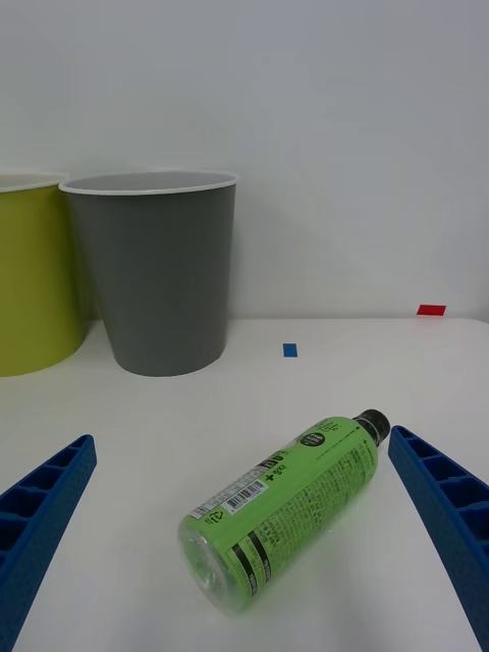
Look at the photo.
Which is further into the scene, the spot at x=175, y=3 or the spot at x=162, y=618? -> the spot at x=175, y=3
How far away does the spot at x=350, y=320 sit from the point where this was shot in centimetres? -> 65.4 cm
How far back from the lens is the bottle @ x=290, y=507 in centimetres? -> 26.7 cm
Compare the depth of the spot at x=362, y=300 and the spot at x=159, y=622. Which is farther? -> the spot at x=362, y=300
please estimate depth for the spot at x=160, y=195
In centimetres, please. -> 39.0 cm
